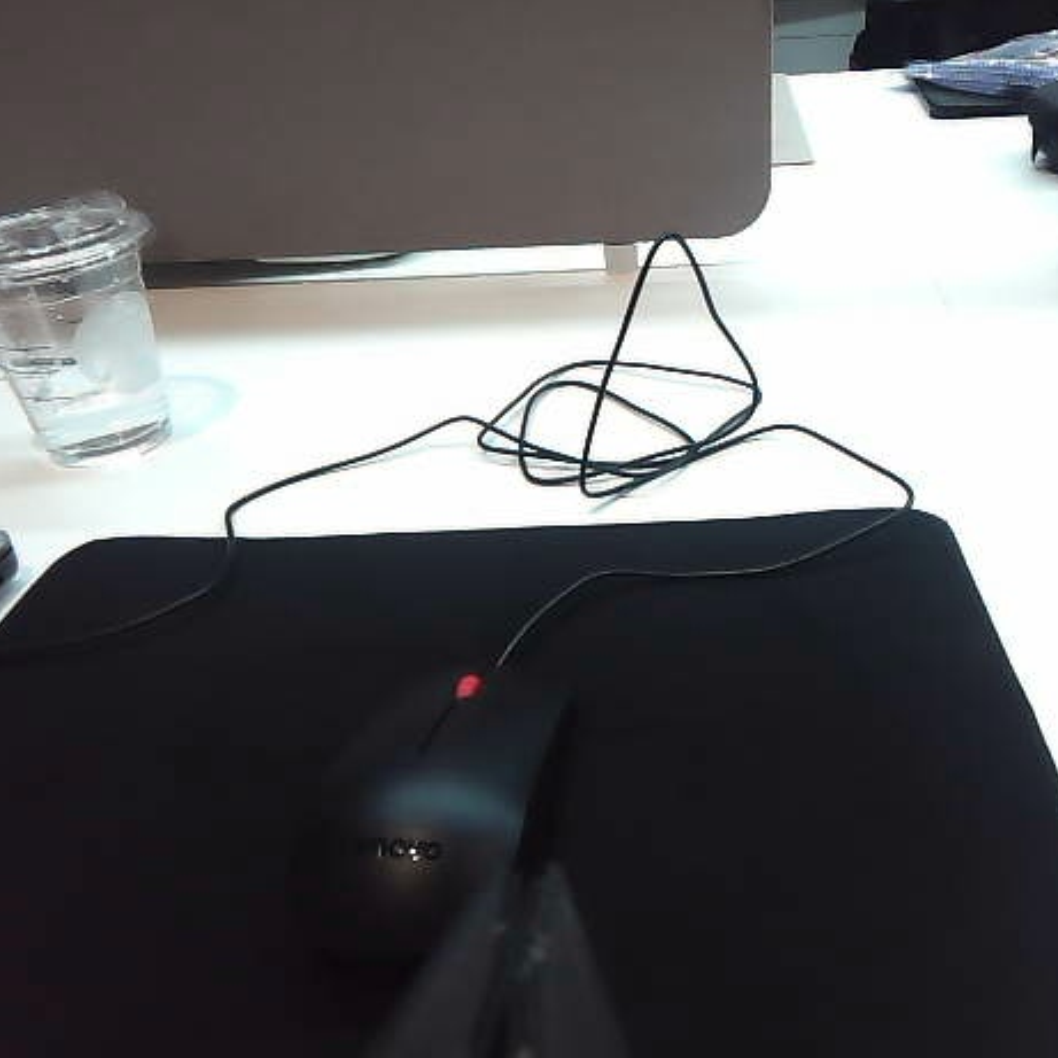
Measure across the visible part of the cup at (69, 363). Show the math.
True size ≈ 11.9 cm
Edges: (29, 211), (94, 457)
Apparent size = sqrt((94 - 29)^2 + (457 - 211)^2) = 254 px
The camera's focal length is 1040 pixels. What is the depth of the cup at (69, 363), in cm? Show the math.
Distance = focal length * true size / apparent size = 1040 * 11.9 / 254 = 48.7 cm
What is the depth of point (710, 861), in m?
0.277
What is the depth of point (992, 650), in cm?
34.2
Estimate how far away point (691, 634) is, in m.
0.359
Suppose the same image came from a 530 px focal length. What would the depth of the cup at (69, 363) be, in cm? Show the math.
Distance = focal length * true size / apparent size = 530 * 11.9 / 254 = 24.8 cm
